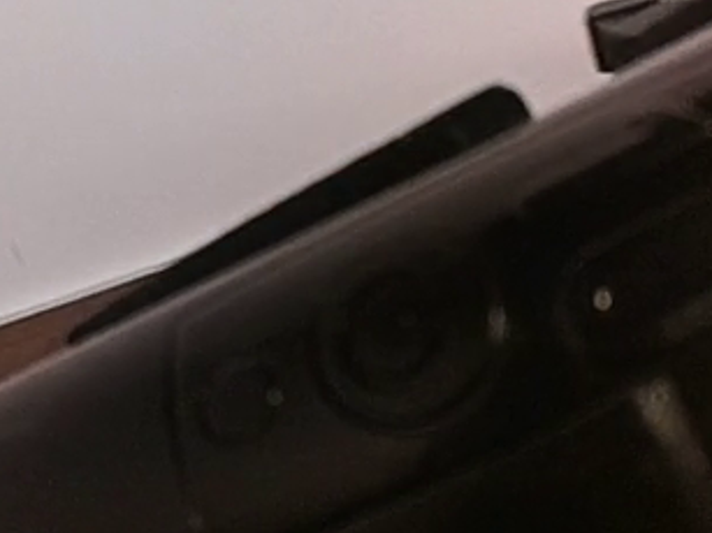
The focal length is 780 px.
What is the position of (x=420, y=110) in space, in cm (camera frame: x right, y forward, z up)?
(5.5, 64.6, 13.1)

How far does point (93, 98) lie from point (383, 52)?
0.759 ft

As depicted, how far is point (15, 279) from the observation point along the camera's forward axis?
567 millimetres

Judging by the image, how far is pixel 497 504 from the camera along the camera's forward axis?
38 mm

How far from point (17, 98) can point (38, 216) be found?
3.64 inches

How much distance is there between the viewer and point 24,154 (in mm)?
530

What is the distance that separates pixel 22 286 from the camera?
1.877ft

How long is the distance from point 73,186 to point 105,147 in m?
0.04

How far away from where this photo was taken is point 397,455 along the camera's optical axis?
39 millimetres

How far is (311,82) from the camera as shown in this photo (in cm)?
59.7

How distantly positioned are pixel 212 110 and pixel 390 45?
0.503 feet

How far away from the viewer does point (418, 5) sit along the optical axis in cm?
60.4

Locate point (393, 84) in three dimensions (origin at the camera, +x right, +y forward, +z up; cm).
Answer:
(3.0, 62.6, 14.9)

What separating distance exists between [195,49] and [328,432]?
1.797 feet

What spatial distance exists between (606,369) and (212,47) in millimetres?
554

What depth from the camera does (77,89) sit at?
526 mm

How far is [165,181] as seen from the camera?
58.5 centimetres

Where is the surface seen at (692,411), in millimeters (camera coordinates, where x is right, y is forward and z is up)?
(17, 36, -7)
